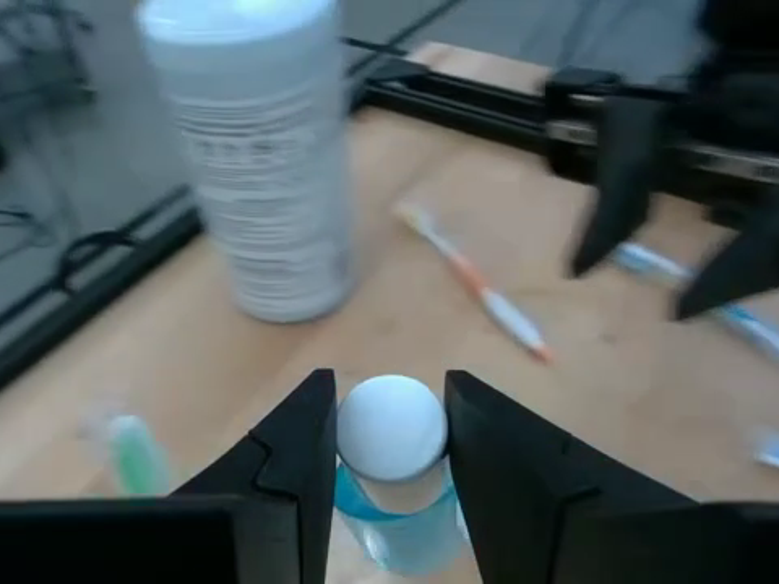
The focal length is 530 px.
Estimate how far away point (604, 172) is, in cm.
20.7
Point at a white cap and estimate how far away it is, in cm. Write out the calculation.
Position in the image: (393, 430)
Edges: (391, 375), (391, 480)
Size in pixels = 480 - 375 = 105 px
True size ≈ 2.1 cm
Distance from the camera = focal length × true size / size in pixels = 530 × 2.1 / 105 = 10.6 cm
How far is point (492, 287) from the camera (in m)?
0.408
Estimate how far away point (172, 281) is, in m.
0.439
